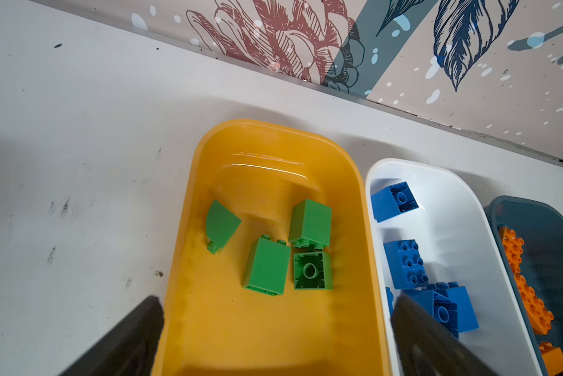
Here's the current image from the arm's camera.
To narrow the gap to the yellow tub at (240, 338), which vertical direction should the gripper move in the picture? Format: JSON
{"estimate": "down"}
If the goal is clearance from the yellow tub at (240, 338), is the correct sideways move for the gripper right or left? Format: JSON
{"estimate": "right"}
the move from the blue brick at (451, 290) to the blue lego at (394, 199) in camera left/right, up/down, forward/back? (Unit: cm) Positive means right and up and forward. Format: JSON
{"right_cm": -5.2, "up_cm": 9.0, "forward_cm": 2.0}
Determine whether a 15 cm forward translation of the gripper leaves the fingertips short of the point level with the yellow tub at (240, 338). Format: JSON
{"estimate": false}
